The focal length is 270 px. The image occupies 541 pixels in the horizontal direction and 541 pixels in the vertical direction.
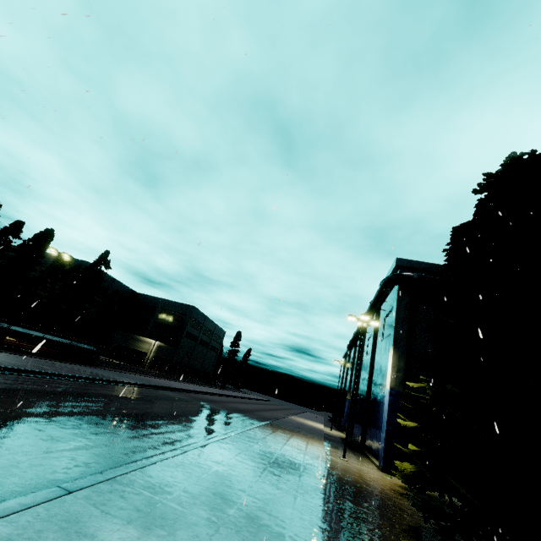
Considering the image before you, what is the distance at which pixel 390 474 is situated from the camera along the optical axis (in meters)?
17.7

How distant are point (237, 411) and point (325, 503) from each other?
23.0 m

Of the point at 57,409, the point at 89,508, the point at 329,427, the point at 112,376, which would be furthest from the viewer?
the point at 329,427

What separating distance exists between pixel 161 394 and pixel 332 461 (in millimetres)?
15471

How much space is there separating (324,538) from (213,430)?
10773 mm

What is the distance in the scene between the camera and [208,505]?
5883 millimetres

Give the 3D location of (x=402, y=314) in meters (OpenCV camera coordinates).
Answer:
(10.77, 3.55, 22.03)

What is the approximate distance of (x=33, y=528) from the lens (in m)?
3.72

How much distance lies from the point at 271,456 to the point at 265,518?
6.75m

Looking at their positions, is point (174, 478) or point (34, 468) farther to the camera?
point (174, 478)

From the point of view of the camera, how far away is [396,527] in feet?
27.7

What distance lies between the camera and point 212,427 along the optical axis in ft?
53.1

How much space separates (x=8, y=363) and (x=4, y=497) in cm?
1491

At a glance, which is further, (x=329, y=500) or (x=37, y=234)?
(x=37, y=234)

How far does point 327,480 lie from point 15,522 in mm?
10491

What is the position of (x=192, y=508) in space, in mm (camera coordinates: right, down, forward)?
(-1600, 4869, 5535)

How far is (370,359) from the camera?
1185 inches

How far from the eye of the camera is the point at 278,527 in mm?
5855

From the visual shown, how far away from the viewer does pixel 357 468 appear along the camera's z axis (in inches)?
642

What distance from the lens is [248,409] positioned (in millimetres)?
34656

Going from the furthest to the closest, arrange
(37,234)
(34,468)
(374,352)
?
(37,234), (374,352), (34,468)

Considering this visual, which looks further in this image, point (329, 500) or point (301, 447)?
point (301, 447)

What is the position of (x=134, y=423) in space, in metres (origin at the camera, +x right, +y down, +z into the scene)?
(-5.94, 6.69, 11.85)
